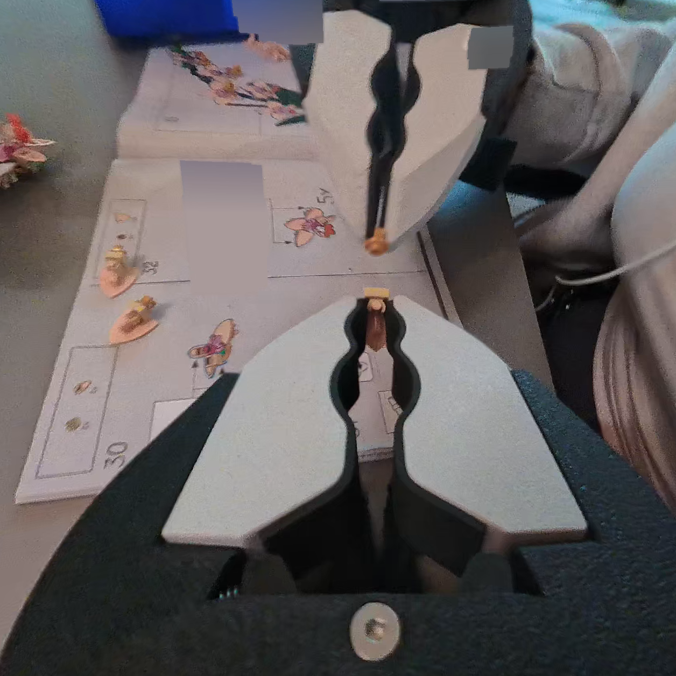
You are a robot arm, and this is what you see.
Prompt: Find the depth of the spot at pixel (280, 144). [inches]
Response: around 11.4 inches

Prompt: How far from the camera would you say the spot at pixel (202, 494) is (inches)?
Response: around 2.9 inches

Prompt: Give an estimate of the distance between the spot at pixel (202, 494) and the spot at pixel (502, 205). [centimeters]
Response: around 26.5 centimeters

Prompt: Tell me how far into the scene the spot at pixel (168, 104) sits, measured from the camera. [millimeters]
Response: around 305 millimeters

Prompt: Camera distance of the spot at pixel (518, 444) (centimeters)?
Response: around 7.6 centimeters

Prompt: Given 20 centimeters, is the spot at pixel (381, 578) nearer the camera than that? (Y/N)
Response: Y

